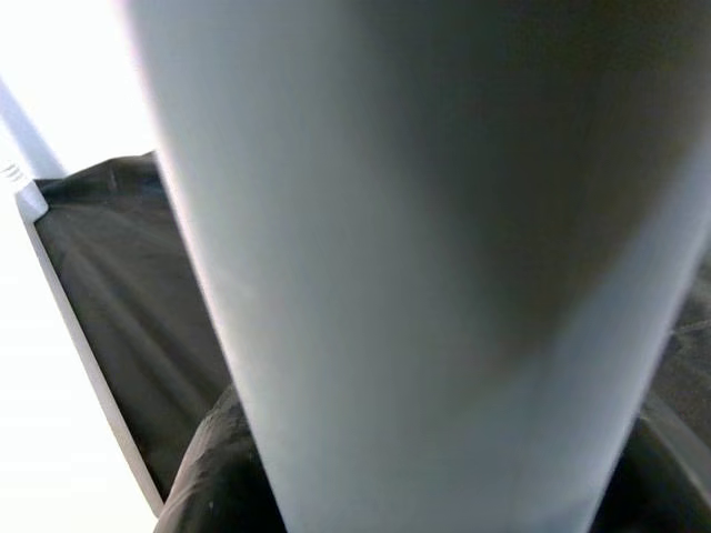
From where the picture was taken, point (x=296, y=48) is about 41 millimeters away.
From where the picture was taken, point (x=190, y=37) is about 43 millimeters away.
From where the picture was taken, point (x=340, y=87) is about 41 millimeters away.
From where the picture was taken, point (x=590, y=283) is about 49 millimeters away.
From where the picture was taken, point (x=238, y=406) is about 65 millimeters away.
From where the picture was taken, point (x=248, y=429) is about 64 millimeters away.
